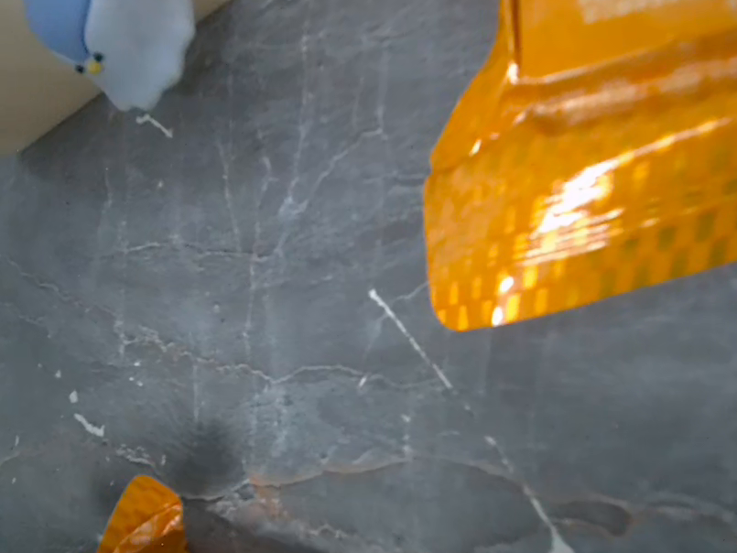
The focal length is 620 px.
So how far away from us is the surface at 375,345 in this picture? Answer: 11.5 cm.
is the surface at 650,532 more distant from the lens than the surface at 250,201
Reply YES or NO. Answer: NO.
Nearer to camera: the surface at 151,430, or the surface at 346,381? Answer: The surface at 346,381.
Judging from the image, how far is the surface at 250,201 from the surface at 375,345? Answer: 4.5 cm.
